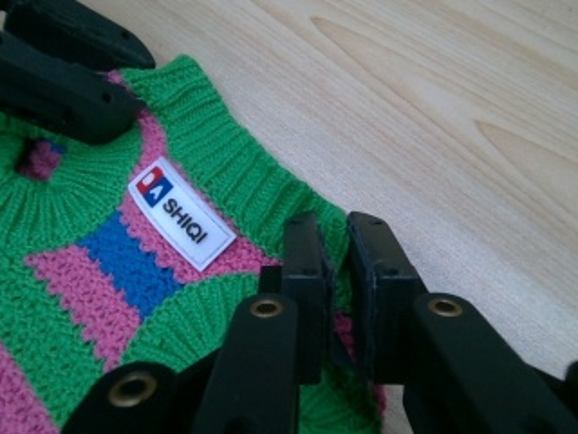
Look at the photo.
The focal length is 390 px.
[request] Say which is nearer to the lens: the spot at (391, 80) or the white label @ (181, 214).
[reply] white label @ (181, 214)
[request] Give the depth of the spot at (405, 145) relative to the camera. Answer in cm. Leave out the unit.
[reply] 13.3
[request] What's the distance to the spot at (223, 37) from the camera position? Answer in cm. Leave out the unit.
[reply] 15.9
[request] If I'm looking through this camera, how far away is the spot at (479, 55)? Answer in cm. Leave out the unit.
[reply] 14.7
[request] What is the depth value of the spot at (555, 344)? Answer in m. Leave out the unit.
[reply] 0.105
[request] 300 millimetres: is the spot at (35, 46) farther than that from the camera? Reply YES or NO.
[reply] NO
